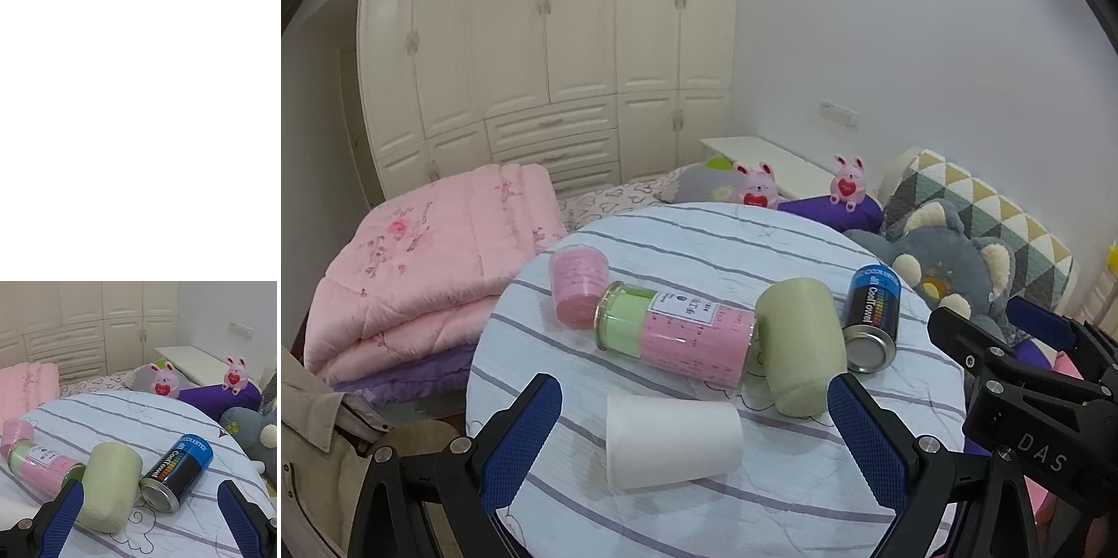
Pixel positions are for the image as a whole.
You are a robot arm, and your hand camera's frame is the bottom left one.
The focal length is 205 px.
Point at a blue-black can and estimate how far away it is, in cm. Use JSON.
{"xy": [176, 472], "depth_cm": 25.0}
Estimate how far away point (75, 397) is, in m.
0.51
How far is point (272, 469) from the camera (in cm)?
65.6
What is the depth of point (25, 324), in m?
1.45
